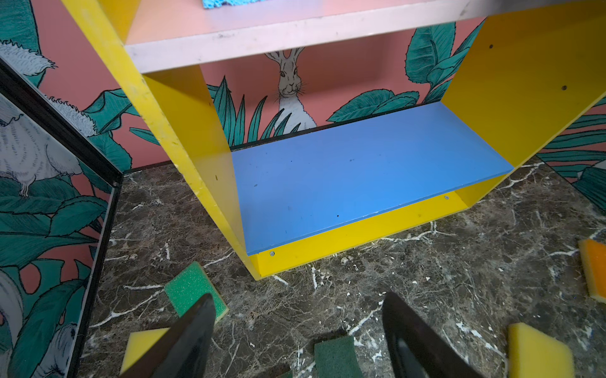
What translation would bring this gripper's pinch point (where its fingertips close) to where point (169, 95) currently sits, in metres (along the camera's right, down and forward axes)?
(-0.084, -0.105, 0.047)

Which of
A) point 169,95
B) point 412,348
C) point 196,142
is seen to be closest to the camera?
point 412,348

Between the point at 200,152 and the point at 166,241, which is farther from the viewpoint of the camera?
the point at 166,241

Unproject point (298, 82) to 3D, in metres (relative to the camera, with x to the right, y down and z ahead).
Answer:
(0.004, -0.255, 0.580)

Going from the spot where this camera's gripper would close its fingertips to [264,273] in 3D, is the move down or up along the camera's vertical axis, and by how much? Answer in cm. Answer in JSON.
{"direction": "down", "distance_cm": 11.9}

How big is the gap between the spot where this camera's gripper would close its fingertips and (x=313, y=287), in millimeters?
355

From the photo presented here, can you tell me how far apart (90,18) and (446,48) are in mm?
822

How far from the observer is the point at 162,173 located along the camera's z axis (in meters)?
0.590

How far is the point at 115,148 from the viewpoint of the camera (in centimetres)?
56.8

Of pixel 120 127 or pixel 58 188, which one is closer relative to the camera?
pixel 58 188

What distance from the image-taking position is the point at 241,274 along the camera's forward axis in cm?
43.5

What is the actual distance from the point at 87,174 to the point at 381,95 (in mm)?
866

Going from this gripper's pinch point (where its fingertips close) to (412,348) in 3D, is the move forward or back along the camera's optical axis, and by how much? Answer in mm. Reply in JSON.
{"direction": "back", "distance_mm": 23}

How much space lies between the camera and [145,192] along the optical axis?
1.826 ft

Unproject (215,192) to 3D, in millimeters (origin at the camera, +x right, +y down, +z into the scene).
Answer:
(-79, 10, 207)

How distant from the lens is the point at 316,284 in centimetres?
42.1

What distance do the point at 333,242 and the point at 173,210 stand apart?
39.4 centimetres

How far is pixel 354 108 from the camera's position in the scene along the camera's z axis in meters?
0.701

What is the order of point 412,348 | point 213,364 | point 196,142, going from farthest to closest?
point 213,364
point 196,142
point 412,348

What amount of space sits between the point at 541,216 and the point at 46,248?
3.422 feet

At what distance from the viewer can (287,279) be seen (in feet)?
1.403

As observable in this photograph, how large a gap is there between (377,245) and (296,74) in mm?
444

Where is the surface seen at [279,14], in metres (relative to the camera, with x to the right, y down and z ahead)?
(-0.009, -0.085, 0.114)

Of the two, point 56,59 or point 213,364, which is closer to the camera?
point 213,364

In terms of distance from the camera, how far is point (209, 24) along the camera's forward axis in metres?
0.108

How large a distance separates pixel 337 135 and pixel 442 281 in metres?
0.340

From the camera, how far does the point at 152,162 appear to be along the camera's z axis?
24.91 inches
